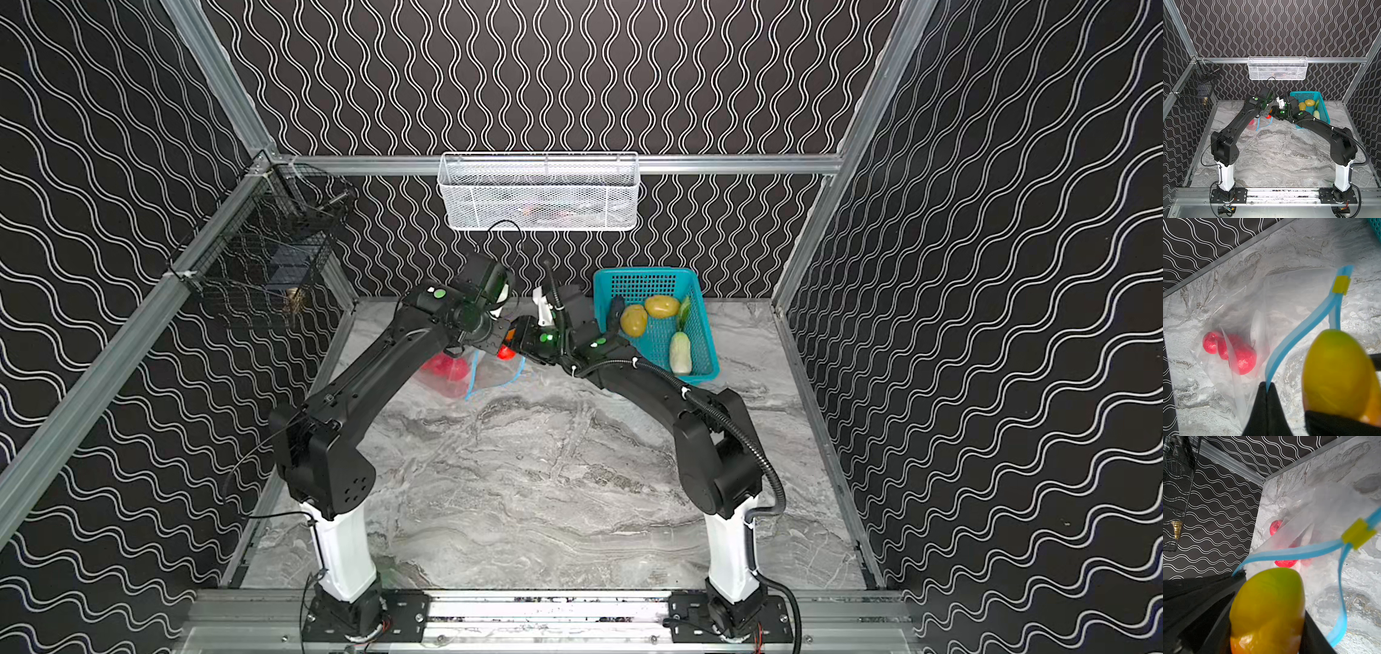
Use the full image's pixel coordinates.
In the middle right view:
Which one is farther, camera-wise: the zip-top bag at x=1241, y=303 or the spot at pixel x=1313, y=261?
The zip-top bag at x=1241, y=303.
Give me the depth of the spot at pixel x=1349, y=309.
0.276 m.
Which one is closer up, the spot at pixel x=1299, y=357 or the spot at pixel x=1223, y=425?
The spot at pixel x=1299, y=357.
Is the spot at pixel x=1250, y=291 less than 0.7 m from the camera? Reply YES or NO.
YES.
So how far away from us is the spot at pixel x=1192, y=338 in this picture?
0.385 m.
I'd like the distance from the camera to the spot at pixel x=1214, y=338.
0.315 m.
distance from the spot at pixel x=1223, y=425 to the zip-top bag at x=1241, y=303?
0.322 m.
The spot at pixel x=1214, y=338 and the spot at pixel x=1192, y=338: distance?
0.127 m.
